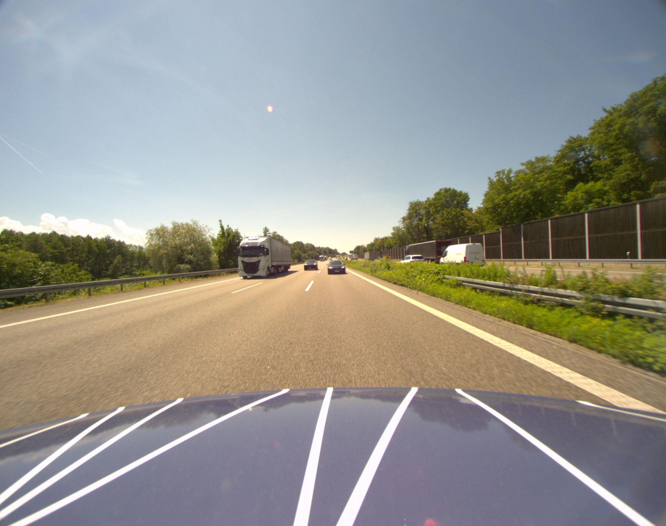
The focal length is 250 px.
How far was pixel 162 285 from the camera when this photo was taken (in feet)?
61.9

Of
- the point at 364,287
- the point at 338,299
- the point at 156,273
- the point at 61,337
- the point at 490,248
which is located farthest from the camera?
the point at 156,273

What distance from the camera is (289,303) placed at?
975cm

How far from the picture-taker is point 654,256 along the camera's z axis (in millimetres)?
19831

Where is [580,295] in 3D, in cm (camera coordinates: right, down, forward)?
(521, 68, 534)

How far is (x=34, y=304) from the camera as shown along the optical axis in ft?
38.4

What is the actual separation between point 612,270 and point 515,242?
15.4 m

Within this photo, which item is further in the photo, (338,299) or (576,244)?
(576,244)

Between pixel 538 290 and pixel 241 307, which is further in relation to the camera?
pixel 241 307

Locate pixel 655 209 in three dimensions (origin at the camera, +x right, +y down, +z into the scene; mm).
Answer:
(24928, -4125, 19676)

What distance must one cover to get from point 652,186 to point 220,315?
4344 cm

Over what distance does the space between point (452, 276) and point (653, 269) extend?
20.3 m

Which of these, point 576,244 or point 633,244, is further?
point 576,244

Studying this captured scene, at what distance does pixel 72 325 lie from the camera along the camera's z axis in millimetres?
6971

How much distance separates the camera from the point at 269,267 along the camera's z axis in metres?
24.9

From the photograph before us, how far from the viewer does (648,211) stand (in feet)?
65.9

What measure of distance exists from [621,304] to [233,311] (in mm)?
9328

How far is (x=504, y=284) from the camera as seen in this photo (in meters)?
7.49

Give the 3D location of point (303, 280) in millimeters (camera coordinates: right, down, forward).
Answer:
(-2388, 1416, 19699)

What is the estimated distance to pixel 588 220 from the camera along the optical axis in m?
24.7

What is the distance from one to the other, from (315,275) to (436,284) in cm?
1585

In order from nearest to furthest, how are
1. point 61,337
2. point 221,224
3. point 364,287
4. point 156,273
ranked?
point 61,337
point 364,287
point 156,273
point 221,224

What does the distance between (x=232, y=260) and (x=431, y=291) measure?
35478 mm
